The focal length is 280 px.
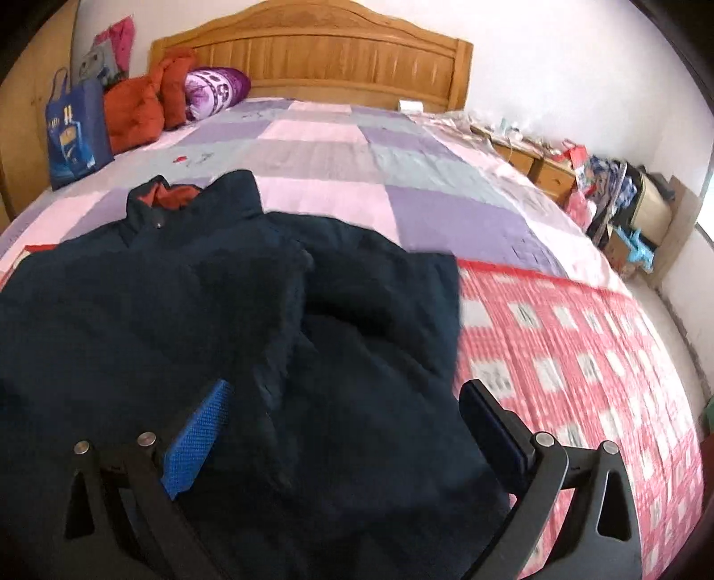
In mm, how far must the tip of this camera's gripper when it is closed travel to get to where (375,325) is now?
36

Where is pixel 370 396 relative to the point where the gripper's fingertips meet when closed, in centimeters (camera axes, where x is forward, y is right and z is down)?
(0.3, 0.9, 1.4)

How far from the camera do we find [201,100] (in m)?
0.794

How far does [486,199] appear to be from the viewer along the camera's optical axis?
0.503 meters

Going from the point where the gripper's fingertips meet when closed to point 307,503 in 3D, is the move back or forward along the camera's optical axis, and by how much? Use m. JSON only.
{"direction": "back", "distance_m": 0.028}

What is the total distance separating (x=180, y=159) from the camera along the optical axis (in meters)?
0.525

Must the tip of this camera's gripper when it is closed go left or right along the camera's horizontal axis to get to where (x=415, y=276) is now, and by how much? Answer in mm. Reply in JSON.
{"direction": "right", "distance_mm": 41}

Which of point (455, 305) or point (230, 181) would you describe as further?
point (230, 181)

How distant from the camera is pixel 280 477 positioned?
106 millimetres

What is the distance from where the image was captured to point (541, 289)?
31.0cm

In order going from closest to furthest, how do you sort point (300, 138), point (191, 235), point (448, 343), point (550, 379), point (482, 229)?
point (448, 343)
point (550, 379)
point (191, 235)
point (482, 229)
point (300, 138)

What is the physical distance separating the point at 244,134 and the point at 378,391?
2.749 feet

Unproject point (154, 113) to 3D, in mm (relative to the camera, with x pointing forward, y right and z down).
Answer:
(641, -748, -707)

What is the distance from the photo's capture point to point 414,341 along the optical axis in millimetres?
151

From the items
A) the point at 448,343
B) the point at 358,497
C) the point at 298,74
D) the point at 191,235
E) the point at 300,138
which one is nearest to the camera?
the point at 358,497

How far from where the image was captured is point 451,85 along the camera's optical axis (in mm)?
1191

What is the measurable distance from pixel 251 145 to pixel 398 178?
0.395 meters

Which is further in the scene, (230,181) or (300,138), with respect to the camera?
(300,138)

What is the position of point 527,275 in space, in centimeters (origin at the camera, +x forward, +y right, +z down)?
(32.6, 24.9, -3.2)

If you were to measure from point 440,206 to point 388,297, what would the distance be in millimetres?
336

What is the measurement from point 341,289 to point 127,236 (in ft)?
0.974

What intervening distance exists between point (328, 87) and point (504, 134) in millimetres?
1114

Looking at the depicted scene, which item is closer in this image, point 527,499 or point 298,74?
point 527,499

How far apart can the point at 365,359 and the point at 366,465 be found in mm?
56

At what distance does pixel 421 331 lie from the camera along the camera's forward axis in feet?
0.505

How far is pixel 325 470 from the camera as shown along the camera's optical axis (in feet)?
0.363

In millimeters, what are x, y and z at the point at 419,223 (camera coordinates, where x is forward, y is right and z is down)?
(372, 98, -108)
